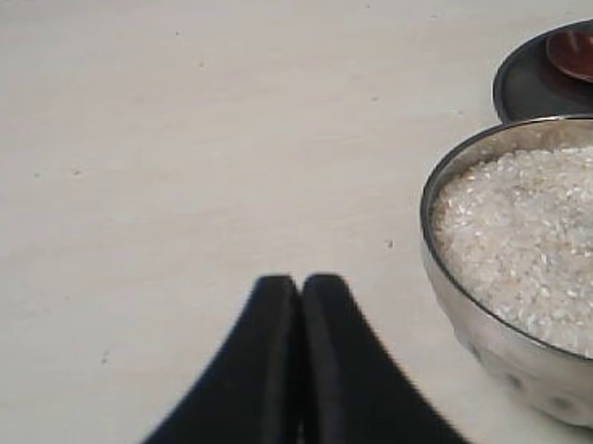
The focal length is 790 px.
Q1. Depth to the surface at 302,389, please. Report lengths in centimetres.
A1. Around 9.8 centimetres.

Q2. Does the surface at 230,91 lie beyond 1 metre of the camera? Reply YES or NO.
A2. NO.

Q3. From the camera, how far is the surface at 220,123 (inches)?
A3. Around 18.7 inches.

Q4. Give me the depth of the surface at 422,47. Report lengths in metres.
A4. Around 0.534 metres.

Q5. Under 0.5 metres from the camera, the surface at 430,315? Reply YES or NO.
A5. YES.

